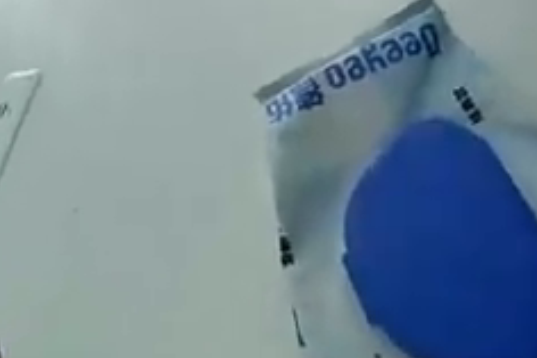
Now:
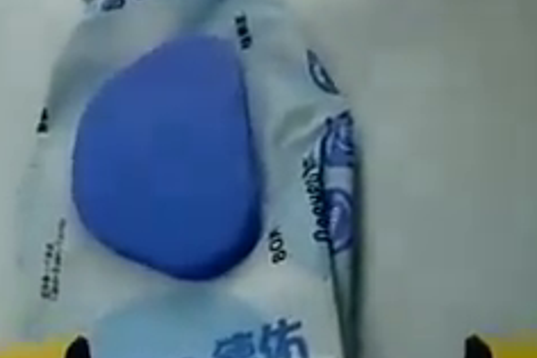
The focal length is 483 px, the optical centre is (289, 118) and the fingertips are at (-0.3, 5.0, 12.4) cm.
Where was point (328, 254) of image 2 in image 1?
out of view
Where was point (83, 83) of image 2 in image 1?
[321, 198]
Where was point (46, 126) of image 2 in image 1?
[292, 257]
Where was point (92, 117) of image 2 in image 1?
[356, 235]
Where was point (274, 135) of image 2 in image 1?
out of view
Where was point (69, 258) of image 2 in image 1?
out of view
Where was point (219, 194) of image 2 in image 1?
[527, 279]
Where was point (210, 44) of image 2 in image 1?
[442, 126]
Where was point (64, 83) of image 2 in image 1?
[298, 201]
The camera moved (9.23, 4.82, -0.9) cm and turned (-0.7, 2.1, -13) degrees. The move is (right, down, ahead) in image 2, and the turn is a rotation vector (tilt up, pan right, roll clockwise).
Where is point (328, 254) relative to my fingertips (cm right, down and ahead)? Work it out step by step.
Match in image 1: out of view, so can't triangulate
Depth by eye ≈ 14.4 cm
Right of the camera ≈ 1.2 cm
Down from the camera ≈ 4.2 cm
Offset = (right, down, depth) - fingertips = (1.2, 4.2, 14.4) - (-0.3, 5.0, 12.4) = (1.5, -0.8, 2.0) cm
Between the fingers? no
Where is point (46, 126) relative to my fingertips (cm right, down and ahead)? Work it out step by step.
Match in image 1: (292, 257)
Lens distortion: too large to triangulate
Depth by eye ≈ 20.3 cm
Right of the camera ≈ -11.2 cm
Down from the camera ≈ 0.4 cm
Offset = (right, down, depth) - fingertips = (-11.2, 0.4, 20.3) - (-0.3, 5.0, 12.4) = (-10.9, -4.6, 7.9) cm
Between the fingers? no
